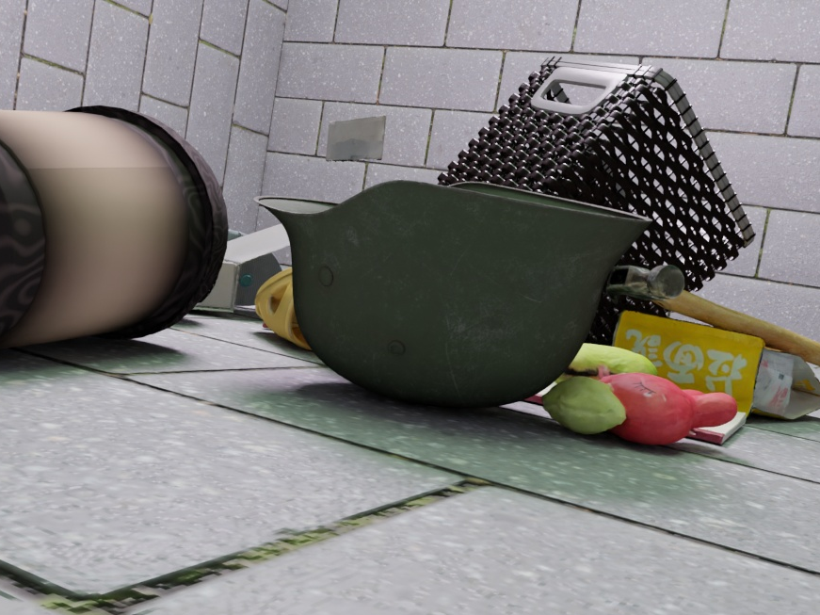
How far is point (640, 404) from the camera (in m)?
0.57
